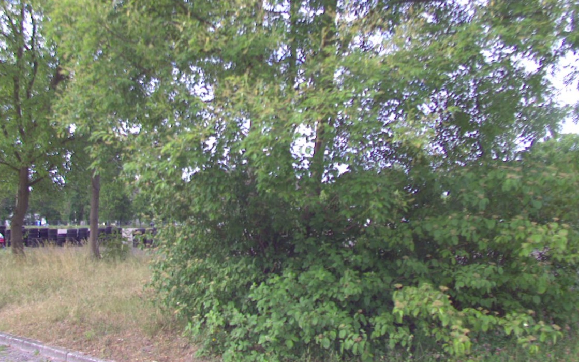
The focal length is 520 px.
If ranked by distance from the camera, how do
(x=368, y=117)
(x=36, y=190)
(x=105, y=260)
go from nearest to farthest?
(x=368, y=117) < (x=105, y=260) < (x=36, y=190)

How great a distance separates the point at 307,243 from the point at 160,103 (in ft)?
7.45

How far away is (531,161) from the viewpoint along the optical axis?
5917 mm

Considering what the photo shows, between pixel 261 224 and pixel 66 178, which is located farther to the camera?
pixel 66 178

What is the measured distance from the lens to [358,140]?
4.43 metres

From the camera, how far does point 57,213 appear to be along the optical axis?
19.4m

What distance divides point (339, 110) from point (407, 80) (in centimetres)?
63

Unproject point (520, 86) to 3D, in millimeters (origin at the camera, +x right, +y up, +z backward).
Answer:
(2277, 903, -5603)

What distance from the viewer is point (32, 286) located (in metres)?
9.27

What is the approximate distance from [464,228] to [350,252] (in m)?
1.02

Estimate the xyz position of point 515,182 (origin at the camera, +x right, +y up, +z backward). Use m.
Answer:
(1.93, -0.02, -4.79)

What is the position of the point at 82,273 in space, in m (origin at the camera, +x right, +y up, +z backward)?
(-4.63, -1.99, -10.99)

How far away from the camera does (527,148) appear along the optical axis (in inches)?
237

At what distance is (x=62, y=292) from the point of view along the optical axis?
886 cm

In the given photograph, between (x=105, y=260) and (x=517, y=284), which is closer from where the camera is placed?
(x=517, y=284)

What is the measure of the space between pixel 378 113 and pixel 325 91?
1.70 ft

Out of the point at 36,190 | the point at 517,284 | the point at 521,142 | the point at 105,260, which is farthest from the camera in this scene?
the point at 36,190

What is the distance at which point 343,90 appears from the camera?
407 centimetres

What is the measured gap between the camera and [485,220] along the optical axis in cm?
499

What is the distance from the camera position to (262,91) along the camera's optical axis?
13.4 feet

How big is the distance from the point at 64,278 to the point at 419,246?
24.8ft

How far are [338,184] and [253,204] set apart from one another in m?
1.79

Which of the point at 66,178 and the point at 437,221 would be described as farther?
the point at 66,178
